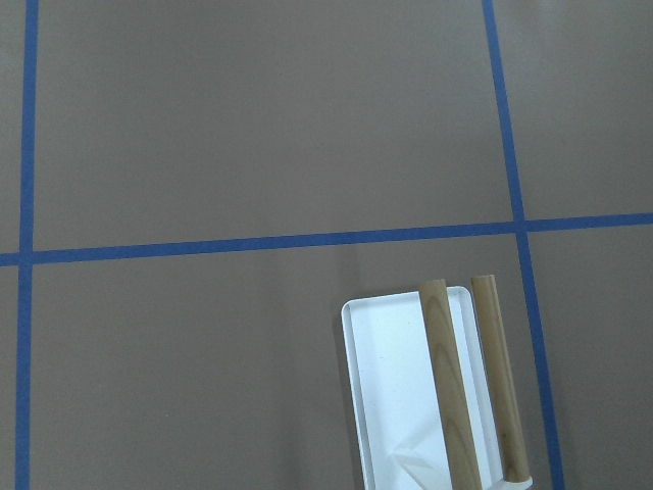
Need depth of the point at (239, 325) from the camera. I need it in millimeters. 371 mm
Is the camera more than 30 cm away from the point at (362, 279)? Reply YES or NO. YES
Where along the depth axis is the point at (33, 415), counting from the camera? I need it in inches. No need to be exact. 14 in
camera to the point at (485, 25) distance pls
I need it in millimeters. 433 mm
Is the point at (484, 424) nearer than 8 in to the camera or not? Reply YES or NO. NO
